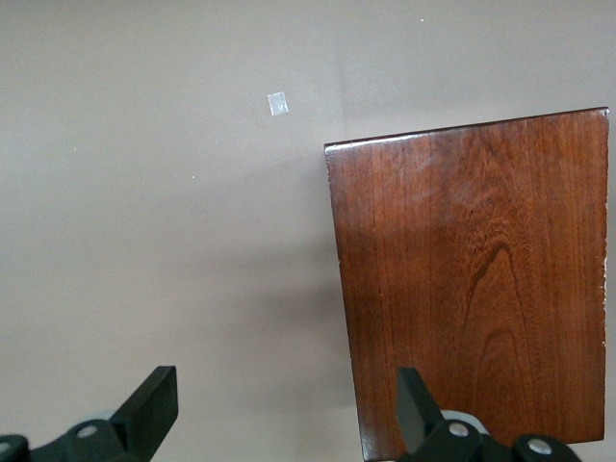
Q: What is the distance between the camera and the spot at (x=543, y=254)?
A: Approximately 35.6 centimetres.
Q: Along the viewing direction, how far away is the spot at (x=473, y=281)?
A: Approximately 36.2 centimetres.
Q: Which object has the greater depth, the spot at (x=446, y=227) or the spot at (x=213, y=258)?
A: The spot at (x=213, y=258).
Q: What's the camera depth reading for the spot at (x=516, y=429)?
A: Approximately 39.1 centimetres.
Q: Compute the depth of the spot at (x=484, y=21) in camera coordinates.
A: Approximately 50.7 centimetres.
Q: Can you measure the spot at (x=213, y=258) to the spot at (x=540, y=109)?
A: Approximately 52.9 centimetres.
